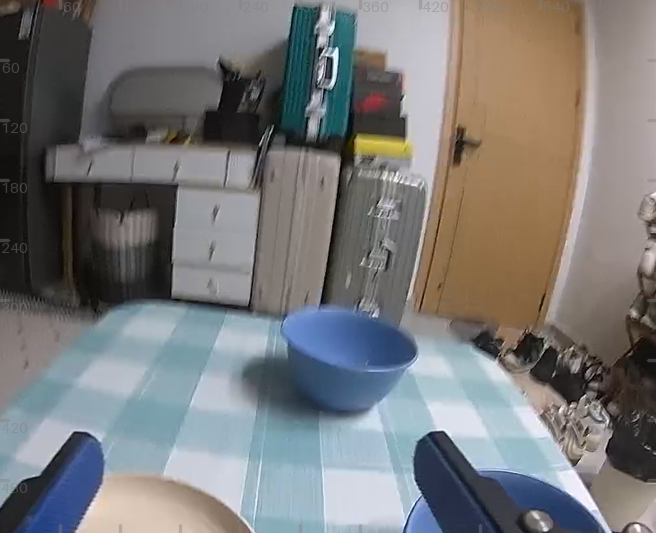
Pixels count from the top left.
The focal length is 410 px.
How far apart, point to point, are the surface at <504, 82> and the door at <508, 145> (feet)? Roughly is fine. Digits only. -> 1
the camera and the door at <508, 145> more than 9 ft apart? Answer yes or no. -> No
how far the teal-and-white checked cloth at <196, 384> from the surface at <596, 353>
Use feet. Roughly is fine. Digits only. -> 7
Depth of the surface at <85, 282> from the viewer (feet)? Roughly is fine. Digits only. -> 6
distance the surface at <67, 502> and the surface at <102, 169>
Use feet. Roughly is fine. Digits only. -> 6
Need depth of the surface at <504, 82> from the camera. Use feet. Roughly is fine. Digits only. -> 6
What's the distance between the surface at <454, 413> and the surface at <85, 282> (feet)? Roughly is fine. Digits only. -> 6
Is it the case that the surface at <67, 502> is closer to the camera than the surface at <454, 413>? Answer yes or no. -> Yes
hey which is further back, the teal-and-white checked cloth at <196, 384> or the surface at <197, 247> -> surface at <197, 247>
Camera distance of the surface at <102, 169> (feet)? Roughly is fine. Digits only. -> 5
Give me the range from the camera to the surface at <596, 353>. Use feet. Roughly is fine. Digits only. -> 6
